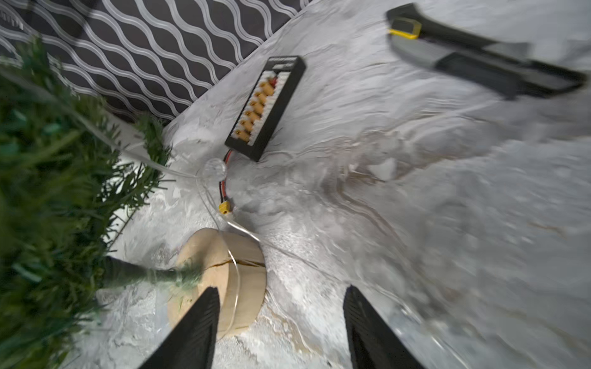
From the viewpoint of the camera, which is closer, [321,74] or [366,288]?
[366,288]

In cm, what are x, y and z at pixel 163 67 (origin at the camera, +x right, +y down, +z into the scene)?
(-30.2, -25.0, 46.4)

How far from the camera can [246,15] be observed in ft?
1.280

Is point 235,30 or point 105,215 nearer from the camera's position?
point 105,215

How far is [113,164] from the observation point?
132 millimetres

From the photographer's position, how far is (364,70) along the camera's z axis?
0.765 feet

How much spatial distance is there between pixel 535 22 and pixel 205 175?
1.262 ft

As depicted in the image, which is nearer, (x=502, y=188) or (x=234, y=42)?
(x=502, y=188)

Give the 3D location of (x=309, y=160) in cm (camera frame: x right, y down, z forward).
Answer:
(1.5, -2.5, 23.5)

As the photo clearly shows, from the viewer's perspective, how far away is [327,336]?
16.8 cm

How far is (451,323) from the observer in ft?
0.437

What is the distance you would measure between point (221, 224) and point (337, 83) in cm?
22.3

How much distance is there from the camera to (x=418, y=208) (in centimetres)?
16.2

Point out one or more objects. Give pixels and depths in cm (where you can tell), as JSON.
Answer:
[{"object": "black connector board", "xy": [266, 105], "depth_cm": 28.4}, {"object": "wire", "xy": [237, 272]}, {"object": "utility knife", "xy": [482, 56], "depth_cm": 15.9}]

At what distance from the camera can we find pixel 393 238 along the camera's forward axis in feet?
0.539

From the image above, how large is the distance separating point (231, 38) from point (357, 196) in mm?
414

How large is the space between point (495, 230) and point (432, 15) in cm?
19.4

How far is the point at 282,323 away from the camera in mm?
191
